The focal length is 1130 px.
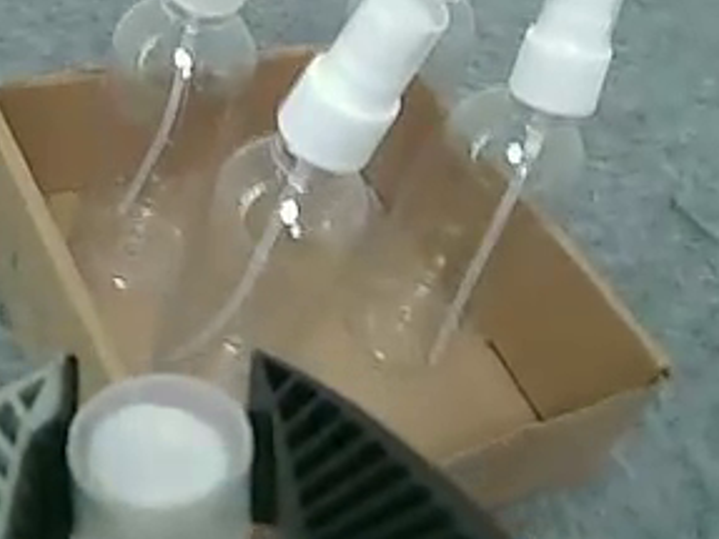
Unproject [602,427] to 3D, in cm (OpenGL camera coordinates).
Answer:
(6.7, -4.4, -33.0)

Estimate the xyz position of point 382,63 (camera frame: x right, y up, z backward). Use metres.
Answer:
(0.005, 0.043, -0.234)

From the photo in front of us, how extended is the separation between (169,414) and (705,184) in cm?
40.0

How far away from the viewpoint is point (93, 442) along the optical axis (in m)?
0.116

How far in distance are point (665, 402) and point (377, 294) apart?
10.4cm

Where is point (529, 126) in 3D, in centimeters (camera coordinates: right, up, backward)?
(4.6, 3.9, -31.2)

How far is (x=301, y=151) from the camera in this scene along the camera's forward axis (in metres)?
0.249

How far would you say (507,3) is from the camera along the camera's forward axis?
53.2cm

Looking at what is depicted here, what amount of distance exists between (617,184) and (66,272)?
265 millimetres

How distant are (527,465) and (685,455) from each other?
0.087 meters

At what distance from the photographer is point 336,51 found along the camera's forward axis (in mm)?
236

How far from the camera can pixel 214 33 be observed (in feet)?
0.923

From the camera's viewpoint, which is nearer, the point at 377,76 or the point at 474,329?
the point at 377,76

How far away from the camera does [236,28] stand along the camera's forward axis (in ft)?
0.936

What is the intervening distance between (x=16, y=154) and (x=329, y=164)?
0.306 feet

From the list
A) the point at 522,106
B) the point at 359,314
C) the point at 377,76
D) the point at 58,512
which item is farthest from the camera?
the point at 359,314

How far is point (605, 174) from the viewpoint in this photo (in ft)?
1.539

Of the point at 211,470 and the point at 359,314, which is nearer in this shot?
the point at 211,470

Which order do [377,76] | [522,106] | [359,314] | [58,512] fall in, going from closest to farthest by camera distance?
[58,512] < [377,76] < [522,106] < [359,314]

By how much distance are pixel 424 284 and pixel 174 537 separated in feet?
0.864

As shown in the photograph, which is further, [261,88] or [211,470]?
[261,88]

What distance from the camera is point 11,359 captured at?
0.997 ft

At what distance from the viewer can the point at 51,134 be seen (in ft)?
1.082
